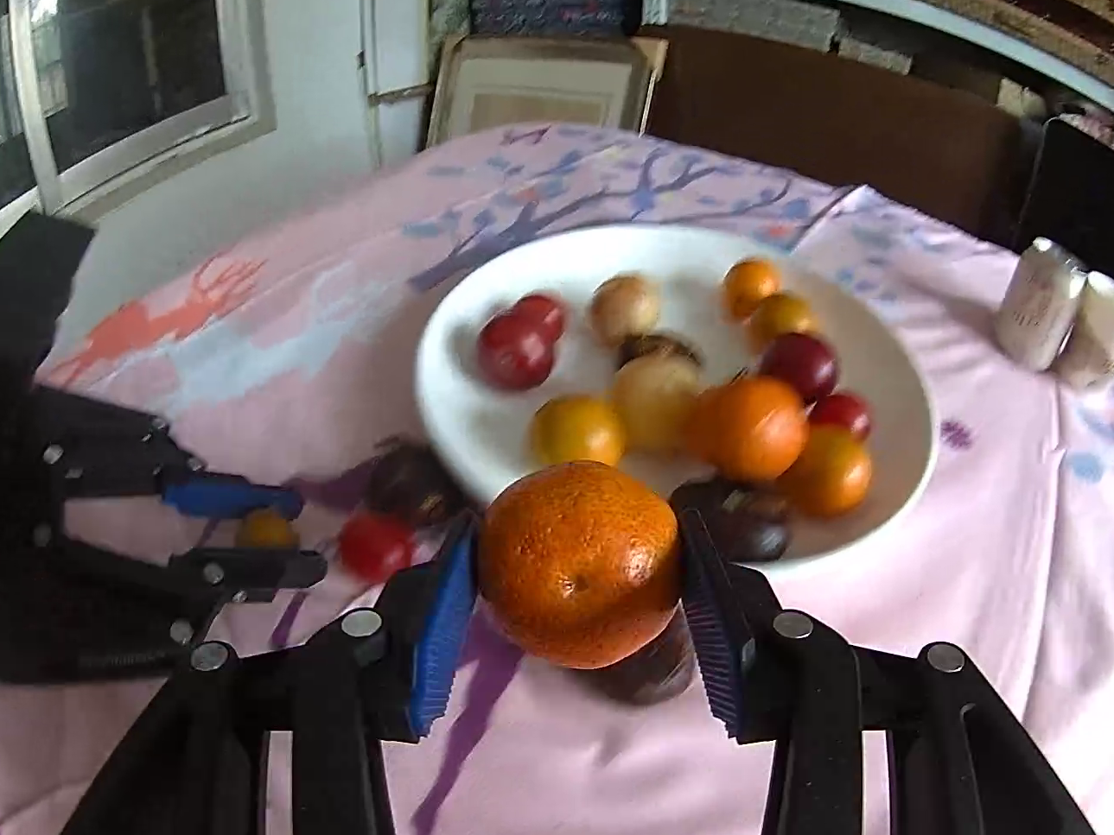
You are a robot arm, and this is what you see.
The white plate at (913, 439) gets reached by a sideways scan starting at the image centre if the scan goes which way, left or right?
=> right
To swap the small yellow fruit at (264, 532) and the large orange at (580, 563), which way should someone at the camera slide the small yellow fruit at (264, 532), left or right?
=> right
After a horizontal flip of the picture, would the small yellow fruit at (264, 532) sit further to the right or left than the large orange at (580, 563)?
=> right
Suppose the robot wants the white plate at (913, 439) dead centre in its view. Should it rotate the camera right or left?
=> right
